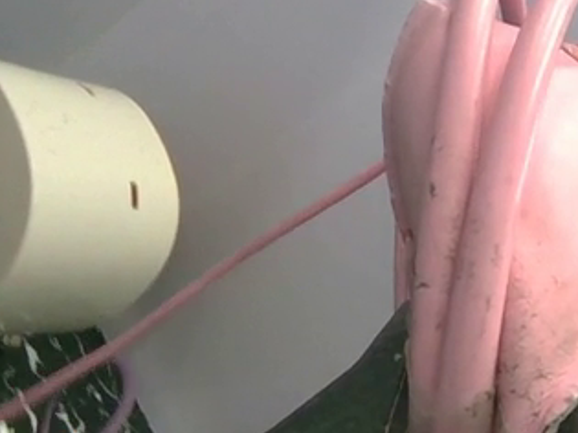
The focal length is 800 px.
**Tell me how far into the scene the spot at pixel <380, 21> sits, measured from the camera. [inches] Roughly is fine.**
35 inches

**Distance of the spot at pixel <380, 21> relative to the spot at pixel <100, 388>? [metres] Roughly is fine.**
0.51 metres

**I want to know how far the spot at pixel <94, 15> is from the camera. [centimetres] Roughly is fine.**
99 centimetres

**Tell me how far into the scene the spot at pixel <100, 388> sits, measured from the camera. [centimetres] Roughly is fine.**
95 centimetres

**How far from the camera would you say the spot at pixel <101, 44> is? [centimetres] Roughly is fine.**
104 centimetres

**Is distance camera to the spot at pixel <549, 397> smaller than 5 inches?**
yes

